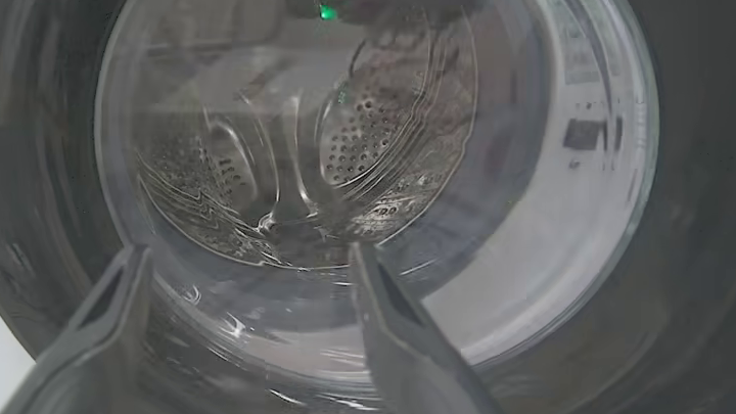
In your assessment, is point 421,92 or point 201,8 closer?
point 201,8

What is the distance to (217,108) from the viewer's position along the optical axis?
0.363 meters

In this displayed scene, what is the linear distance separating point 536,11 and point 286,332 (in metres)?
0.300

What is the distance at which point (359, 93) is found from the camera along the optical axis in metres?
0.391

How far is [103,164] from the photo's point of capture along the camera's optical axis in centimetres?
32.2

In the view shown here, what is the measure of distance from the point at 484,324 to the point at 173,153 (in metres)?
0.300

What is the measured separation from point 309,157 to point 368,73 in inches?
3.07

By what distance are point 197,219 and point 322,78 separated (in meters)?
0.147

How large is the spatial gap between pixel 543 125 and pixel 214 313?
0.969 ft

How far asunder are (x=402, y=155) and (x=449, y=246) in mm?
88

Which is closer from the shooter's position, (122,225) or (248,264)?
(122,225)

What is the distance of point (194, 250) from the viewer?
392 mm

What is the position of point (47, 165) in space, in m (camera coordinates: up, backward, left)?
(0.028, -0.287, 0.203)

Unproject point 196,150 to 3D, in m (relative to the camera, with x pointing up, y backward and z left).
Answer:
(0.044, -0.370, 0.131)

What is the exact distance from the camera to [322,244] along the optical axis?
436mm

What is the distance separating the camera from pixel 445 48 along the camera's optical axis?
1.275ft

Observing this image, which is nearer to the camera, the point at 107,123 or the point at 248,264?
the point at 107,123

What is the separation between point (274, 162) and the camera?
0.395 meters

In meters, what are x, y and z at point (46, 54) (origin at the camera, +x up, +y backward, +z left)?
(0.091, -0.265, 0.186)

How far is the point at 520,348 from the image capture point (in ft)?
1.456

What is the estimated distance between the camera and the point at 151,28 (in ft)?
1.009
